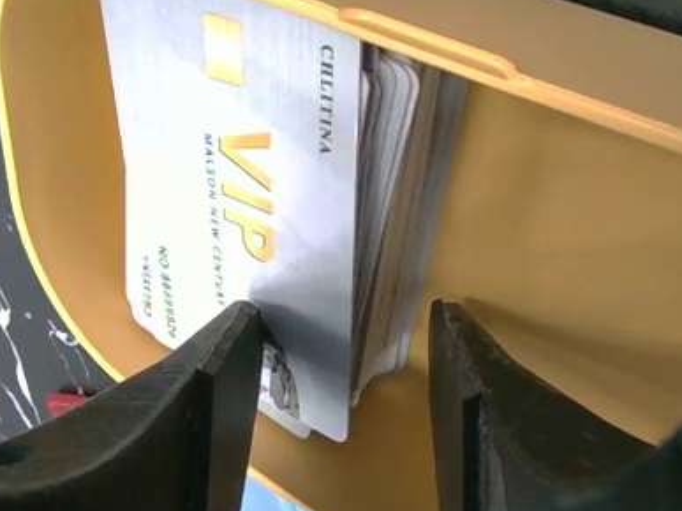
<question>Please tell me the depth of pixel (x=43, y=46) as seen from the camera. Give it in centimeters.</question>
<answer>I'd estimate 15 centimeters.</answer>
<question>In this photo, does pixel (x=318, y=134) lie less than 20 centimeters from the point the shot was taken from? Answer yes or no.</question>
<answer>yes</answer>
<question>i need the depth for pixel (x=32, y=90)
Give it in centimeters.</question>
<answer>16 centimeters from the camera.</answer>
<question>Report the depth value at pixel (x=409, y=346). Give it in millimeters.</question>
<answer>Maybe 171 millimeters.</answer>
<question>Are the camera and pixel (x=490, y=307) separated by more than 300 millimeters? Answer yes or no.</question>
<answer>no</answer>
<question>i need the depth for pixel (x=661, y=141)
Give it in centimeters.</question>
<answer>It's 8 centimeters away.</answer>
